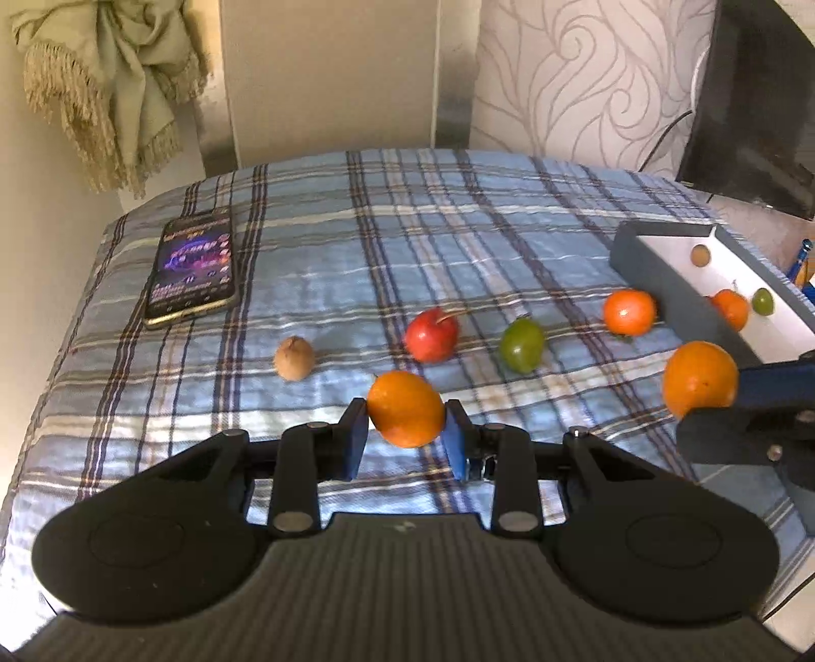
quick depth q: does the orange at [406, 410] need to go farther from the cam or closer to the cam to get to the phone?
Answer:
farther
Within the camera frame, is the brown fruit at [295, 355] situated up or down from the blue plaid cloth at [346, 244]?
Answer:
down
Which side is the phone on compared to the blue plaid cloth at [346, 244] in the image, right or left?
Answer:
left
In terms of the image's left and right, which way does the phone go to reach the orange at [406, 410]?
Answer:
right
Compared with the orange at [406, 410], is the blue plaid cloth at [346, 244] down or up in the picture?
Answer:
up
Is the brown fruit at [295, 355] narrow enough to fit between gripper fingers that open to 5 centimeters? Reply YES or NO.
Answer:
YES
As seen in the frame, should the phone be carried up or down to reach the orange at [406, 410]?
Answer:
down
